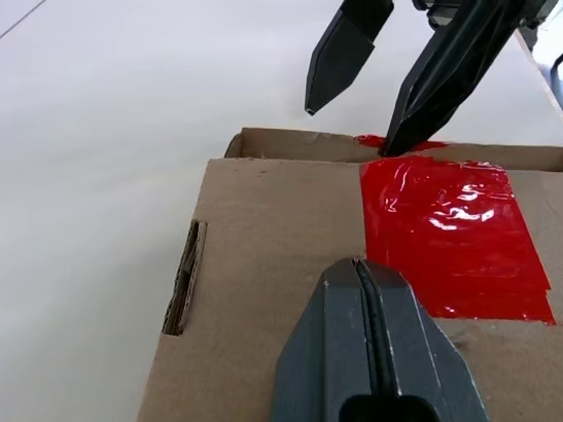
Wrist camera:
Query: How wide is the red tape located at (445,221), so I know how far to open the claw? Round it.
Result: 0.05 meters.
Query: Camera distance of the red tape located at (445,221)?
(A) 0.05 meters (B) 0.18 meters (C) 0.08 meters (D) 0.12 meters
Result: (D)
